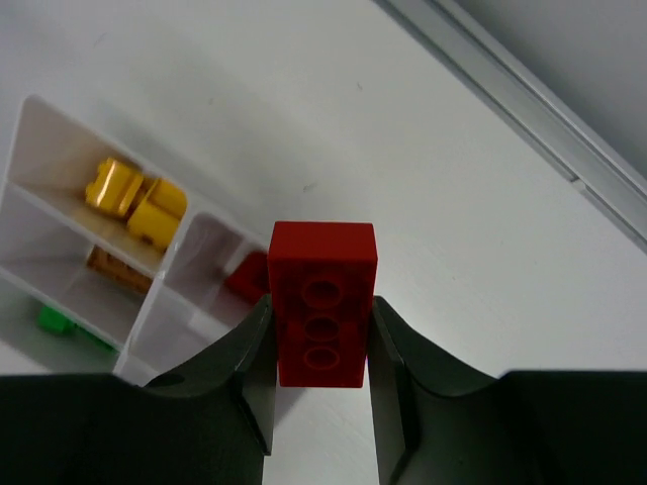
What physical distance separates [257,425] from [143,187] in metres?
0.225

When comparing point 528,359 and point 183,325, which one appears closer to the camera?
point 183,325

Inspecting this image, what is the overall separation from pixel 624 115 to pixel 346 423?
1.113 feet

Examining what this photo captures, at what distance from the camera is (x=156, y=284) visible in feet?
0.662

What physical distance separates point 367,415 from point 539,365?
14.6cm

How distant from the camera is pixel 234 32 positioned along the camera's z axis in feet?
1.053

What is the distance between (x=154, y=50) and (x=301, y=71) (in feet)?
0.395

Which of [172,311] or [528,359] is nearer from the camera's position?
[172,311]

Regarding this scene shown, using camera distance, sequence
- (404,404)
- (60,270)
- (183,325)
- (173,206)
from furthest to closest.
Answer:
(183,325)
(60,270)
(173,206)
(404,404)

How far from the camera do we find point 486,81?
0.337 metres

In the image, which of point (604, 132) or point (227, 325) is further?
point (604, 132)

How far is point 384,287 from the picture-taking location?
1.049 ft

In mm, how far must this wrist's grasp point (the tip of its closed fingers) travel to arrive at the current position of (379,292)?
177

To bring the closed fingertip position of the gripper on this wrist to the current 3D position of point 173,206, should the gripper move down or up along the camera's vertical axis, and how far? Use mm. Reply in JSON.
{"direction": "up", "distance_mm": 46}

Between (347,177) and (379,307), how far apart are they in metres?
0.209

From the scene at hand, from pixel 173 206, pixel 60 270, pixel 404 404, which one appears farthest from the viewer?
pixel 60 270

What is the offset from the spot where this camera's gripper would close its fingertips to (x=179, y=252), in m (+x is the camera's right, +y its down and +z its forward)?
(-0.072, -0.019, 0.046)

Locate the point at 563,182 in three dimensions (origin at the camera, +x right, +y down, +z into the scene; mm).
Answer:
(193, -54, 327)

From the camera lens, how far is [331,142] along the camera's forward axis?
0.322 meters

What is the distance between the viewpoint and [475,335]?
321 mm

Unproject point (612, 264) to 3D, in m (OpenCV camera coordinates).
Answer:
(0.233, 0.014, 0.326)

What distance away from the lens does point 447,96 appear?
0.325 metres

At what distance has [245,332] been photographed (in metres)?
0.104

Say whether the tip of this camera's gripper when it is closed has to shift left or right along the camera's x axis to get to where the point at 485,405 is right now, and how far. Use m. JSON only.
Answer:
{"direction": "right", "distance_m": 0.020}

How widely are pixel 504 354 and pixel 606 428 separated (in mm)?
322

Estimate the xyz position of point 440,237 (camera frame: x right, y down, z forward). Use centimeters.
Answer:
(8.9, -0.8, 32.2)

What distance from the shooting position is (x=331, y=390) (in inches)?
12.45
